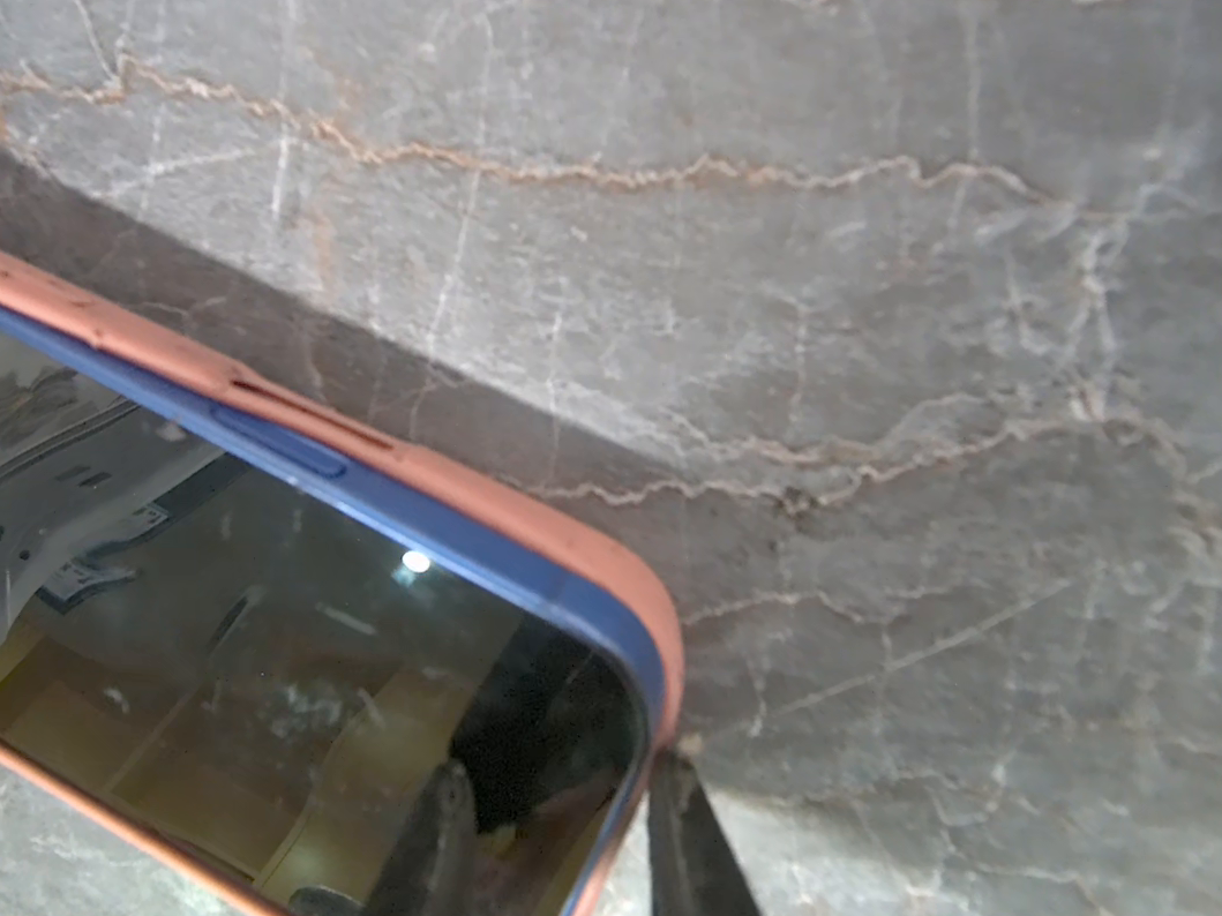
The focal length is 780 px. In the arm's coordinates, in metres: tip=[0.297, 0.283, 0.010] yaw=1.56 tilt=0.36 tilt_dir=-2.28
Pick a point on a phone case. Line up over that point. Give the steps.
Phone case: at (91, 318)
Going straight down, the gripper lands at: (547, 806)
Offset right in the image ≈ -0.058 m
Offset up in the image ≈ 0.053 m
Image right, in the arm's axes = (cos(yaw), sin(yaw)) = (cos(1.56), sin(1.56)) = (0.011, 1.000)
Image up, in the arm's axes = (-sin(yaw), cos(yaw)) = (-1.000, 0.011)
Move = offset right · image right + offset up · image up = -0.058 · (0.011, 1.000) + 0.053 · (-1.000, 0.011) = (-0.054, -0.057) m
Target = tip + move = (0.297, 0.283) + (-0.054, -0.057) = (0.243, 0.226) m
Length of the move = √((-0.054)² + (-0.057)²) = 0.079 m
Lined up already (within 0.02 m)? 0.079 ≥ 0.02, so no
